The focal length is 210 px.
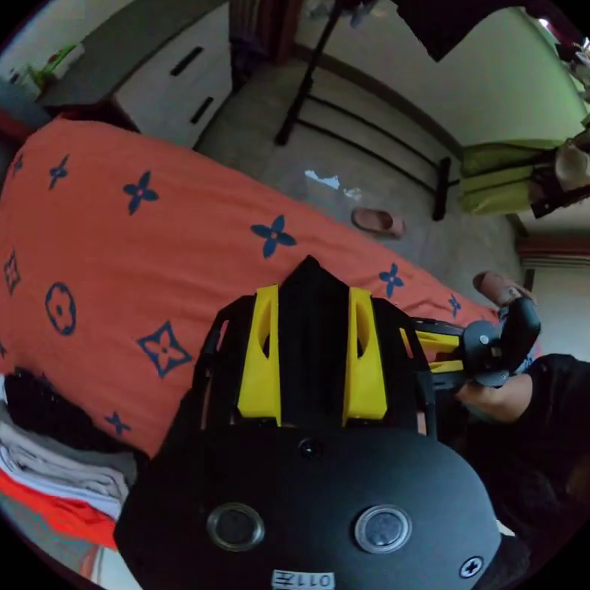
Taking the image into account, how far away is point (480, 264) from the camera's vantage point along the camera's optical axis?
5.124ft

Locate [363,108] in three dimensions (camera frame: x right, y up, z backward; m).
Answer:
(0.505, 1.403, -1.148)

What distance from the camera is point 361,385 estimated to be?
68mm

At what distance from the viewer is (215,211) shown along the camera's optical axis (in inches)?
12.37

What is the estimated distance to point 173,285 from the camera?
31.1cm

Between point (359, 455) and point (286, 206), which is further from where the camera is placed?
point (286, 206)

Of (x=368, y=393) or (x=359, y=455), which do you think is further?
(x=368, y=393)

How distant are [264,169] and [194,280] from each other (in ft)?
3.478

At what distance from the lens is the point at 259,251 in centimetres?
33.5

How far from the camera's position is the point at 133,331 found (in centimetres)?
31.0

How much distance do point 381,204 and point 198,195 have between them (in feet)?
4.274

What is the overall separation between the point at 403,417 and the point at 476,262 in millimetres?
2298

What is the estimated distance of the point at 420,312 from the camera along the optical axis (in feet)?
1.359

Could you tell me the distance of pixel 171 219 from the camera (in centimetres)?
29.6

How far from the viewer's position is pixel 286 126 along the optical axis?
3.429 feet

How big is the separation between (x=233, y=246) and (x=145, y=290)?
0.554 feet

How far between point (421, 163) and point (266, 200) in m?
1.692

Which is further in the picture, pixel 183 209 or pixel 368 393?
pixel 183 209

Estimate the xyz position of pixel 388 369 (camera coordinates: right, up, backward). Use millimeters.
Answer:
(36, -29, -73)

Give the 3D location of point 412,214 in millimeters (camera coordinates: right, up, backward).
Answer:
(860, 591, -1331)

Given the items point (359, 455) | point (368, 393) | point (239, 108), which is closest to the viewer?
point (359, 455)

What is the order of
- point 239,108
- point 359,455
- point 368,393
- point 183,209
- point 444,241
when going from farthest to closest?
point 444,241
point 239,108
point 183,209
point 368,393
point 359,455

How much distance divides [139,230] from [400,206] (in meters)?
1.533
